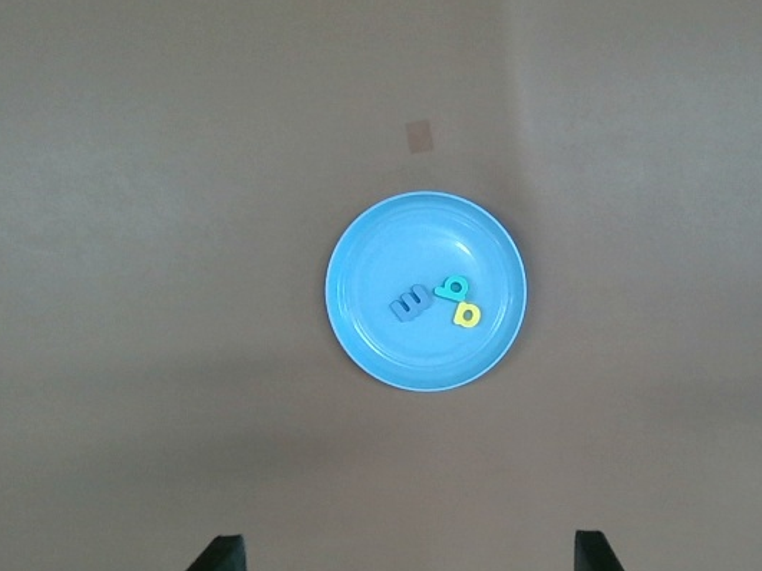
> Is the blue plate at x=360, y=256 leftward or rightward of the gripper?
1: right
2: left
2: left
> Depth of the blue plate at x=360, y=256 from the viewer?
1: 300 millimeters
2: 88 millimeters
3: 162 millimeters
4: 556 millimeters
4: 556 millimeters
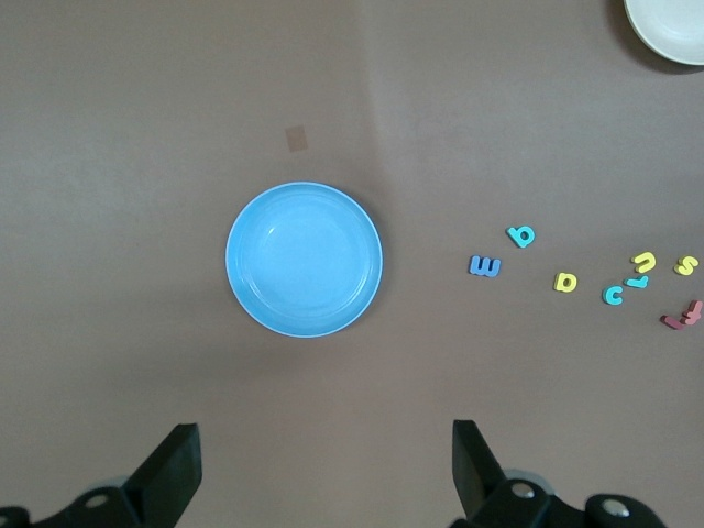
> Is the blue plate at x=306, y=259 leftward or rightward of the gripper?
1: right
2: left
2: left
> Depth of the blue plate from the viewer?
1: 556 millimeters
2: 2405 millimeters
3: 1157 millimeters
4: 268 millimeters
1: 556 millimeters
